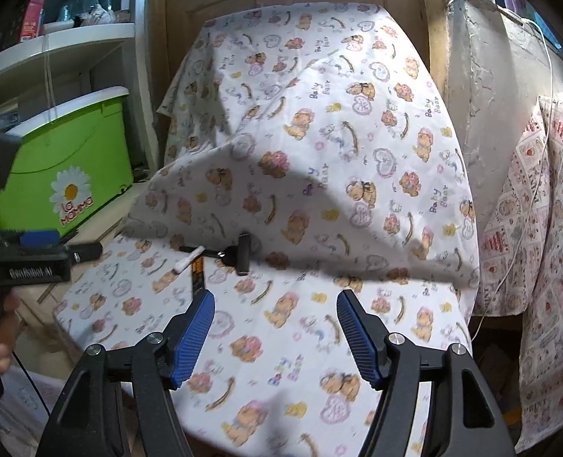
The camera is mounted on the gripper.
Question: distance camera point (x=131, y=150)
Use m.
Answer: 0.520 m

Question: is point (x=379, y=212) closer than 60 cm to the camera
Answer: yes

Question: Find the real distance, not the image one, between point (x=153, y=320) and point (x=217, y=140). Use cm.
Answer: 27.1 cm

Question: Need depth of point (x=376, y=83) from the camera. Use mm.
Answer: 233 mm

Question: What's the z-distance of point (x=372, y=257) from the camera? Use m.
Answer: 0.261 m

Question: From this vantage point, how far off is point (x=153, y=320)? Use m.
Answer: 0.227 m

